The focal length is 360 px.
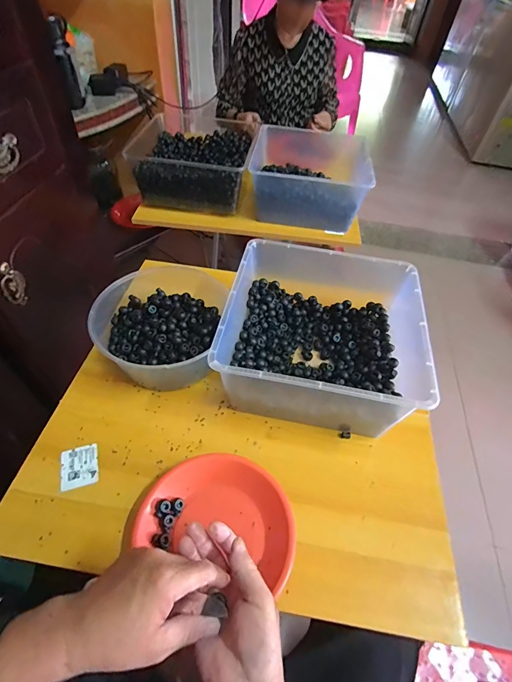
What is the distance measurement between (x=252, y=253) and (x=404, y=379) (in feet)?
1.066

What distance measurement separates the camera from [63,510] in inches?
18.68

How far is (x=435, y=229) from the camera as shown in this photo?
5.811 ft

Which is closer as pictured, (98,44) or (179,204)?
(179,204)

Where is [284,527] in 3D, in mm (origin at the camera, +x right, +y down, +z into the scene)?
(36, 237, 452)

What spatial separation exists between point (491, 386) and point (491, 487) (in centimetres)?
35.9

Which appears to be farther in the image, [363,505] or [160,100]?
[160,100]

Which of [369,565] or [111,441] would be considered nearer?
[369,565]

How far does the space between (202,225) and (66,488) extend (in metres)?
0.686

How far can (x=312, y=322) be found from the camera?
0.688 meters

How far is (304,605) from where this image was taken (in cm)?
42.0

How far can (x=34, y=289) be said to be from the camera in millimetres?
701

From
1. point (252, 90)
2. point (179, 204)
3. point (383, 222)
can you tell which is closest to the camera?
point (179, 204)

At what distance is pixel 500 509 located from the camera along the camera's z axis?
937 millimetres

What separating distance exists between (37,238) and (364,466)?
72.1 centimetres

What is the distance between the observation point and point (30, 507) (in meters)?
0.468

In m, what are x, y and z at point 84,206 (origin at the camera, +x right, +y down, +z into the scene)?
(-0.401, -0.316, 0.834)

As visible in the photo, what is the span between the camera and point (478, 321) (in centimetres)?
136.8

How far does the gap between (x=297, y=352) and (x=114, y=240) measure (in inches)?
26.79

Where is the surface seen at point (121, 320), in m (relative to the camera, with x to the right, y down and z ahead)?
(-0.233, -0.036, 0.615)

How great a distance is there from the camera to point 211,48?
7.205 ft

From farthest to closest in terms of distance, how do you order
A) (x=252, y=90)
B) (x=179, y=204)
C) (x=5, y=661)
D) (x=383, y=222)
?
(x=383, y=222), (x=252, y=90), (x=179, y=204), (x=5, y=661)

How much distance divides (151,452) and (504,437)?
3.544 feet
